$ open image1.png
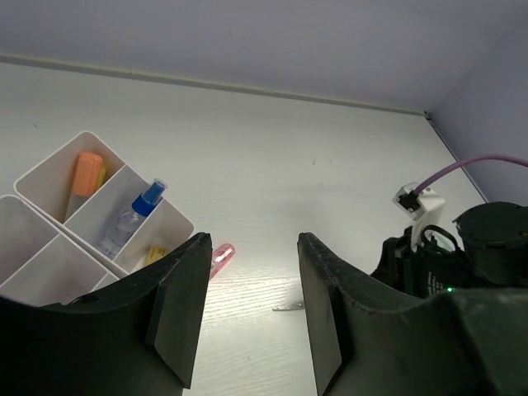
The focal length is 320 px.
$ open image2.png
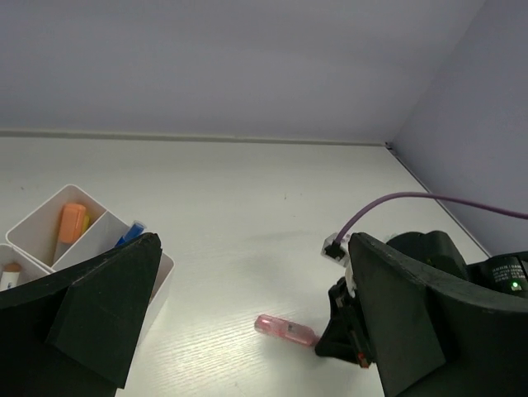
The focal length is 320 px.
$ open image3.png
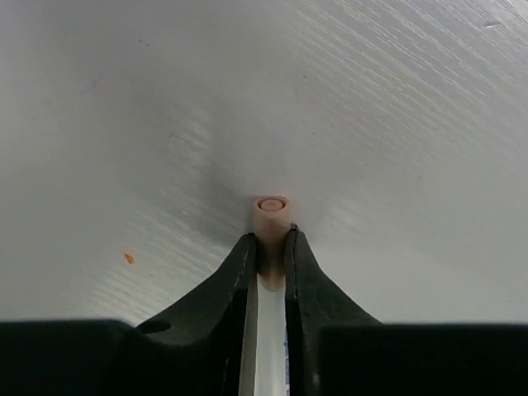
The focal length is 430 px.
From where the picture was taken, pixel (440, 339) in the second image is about 74 millimeters away.
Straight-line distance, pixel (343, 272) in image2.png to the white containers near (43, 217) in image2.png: 459 millimeters.
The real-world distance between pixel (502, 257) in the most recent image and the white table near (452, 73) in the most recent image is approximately 74 millimeters.
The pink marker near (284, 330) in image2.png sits 466 millimeters from the camera.
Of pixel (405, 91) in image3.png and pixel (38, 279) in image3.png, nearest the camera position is pixel (405, 91) in image3.png.
